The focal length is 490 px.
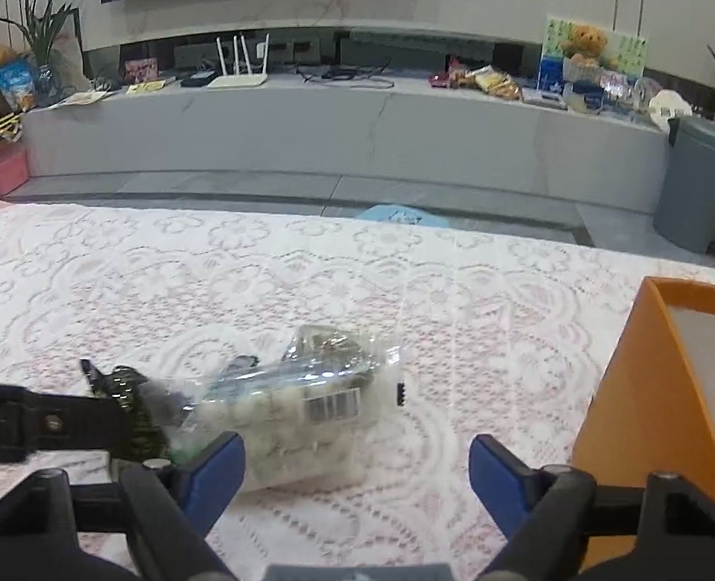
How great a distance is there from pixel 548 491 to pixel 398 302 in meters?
0.279

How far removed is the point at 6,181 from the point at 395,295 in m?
2.078

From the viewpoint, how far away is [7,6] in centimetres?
158.2

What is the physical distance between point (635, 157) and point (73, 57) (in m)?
2.223

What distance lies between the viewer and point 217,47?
165.6 cm

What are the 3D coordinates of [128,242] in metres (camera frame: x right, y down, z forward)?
(-0.219, -0.049, 0.441)

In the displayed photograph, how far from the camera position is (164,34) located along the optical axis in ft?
5.537

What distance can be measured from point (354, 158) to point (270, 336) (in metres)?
1.369

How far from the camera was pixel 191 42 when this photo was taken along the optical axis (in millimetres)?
1701

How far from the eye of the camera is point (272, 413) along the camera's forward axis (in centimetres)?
20.9

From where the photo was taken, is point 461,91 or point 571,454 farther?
point 461,91

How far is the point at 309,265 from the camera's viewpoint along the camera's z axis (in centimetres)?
40.5

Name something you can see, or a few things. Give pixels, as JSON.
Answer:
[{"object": "clear snack bag", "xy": [301, 408]}]

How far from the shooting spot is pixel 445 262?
16.28 inches

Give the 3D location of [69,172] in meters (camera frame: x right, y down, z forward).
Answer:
(-1.201, -0.513, 1.791)

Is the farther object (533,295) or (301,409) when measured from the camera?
(533,295)

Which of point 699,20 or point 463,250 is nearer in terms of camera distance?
point 463,250

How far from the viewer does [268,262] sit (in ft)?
1.348
